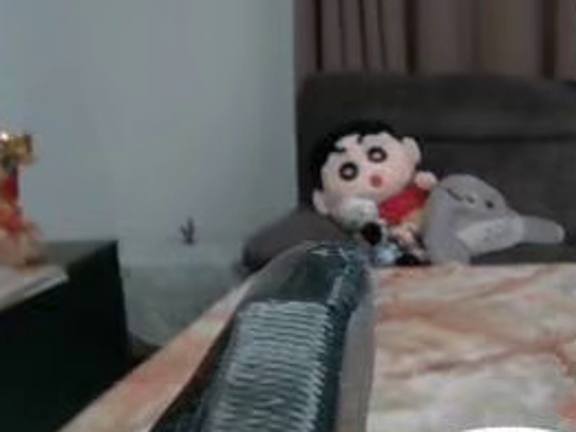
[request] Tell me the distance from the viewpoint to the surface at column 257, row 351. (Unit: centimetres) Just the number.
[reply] 7.0
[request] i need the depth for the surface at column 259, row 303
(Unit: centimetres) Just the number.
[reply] 7.6
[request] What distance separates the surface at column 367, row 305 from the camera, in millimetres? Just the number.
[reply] 82
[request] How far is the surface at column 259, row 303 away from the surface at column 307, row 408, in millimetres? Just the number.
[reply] 15
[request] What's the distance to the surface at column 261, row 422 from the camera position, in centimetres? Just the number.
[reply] 6.3
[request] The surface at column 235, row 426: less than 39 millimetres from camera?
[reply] No.
